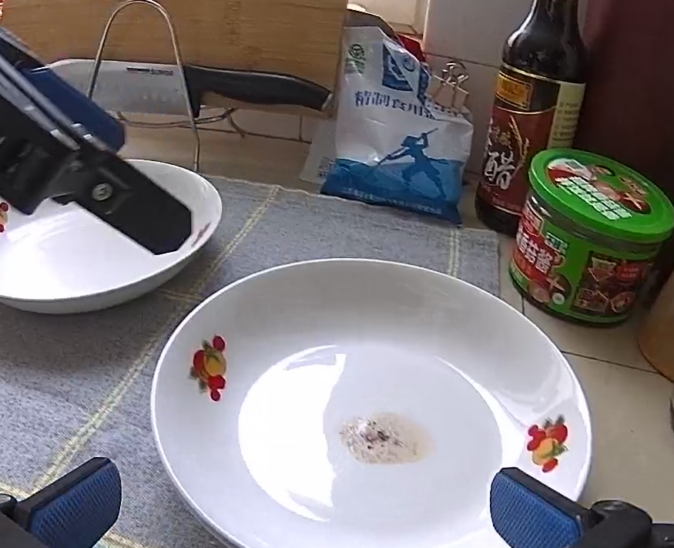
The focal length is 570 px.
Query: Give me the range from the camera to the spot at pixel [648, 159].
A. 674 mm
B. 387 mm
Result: B
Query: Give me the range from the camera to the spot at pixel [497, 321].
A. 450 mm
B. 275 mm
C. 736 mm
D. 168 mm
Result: B
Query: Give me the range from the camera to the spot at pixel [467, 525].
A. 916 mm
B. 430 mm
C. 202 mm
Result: C
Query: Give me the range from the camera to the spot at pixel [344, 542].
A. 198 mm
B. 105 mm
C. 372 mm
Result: A
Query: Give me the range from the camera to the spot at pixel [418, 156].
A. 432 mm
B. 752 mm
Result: A
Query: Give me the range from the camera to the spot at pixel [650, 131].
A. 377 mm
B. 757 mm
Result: A
